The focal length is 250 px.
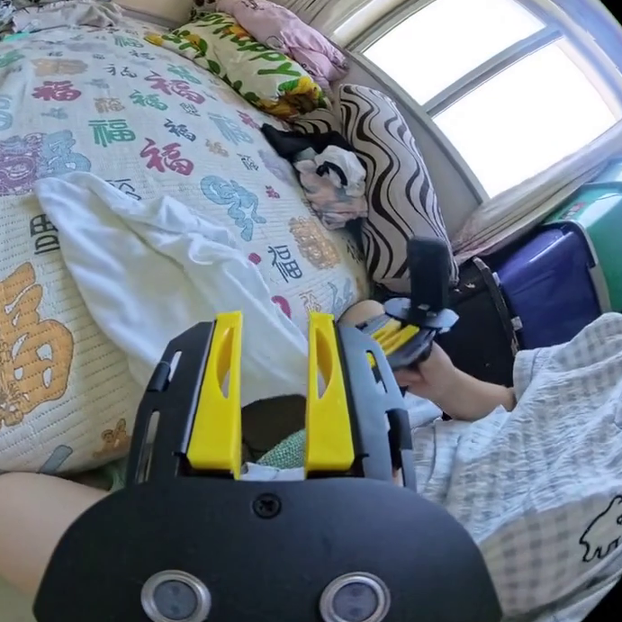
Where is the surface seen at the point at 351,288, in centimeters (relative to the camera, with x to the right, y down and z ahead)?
(13.8, -7.5, 85.3)

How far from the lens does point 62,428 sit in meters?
0.196

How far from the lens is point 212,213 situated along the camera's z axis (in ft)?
1.708

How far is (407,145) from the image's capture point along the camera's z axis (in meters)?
1.020

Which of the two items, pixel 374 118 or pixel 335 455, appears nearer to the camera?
pixel 335 455

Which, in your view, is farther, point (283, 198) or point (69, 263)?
point (283, 198)

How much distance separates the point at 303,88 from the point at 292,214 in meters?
0.985

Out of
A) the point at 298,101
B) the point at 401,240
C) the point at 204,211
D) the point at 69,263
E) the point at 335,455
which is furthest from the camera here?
the point at 298,101

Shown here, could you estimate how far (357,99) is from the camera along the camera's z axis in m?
1.045

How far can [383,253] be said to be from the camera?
928mm

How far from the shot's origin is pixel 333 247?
2.959 ft

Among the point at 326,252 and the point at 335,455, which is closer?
the point at 335,455

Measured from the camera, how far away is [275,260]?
0.622 meters

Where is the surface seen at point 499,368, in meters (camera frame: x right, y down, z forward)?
(0.743, 0.222, 0.837)

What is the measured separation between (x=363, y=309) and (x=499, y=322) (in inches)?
20.88

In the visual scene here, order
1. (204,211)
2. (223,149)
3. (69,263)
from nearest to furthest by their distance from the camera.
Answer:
1. (69,263)
2. (204,211)
3. (223,149)

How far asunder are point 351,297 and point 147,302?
2.105ft

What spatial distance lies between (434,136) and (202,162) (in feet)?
4.901

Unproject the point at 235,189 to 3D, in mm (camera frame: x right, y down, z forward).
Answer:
(-199, -333, 621)

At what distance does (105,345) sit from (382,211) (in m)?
0.975

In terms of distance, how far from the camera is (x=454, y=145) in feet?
4.637

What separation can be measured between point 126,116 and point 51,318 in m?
0.584

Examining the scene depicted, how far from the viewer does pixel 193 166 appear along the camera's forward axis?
53.4 centimetres
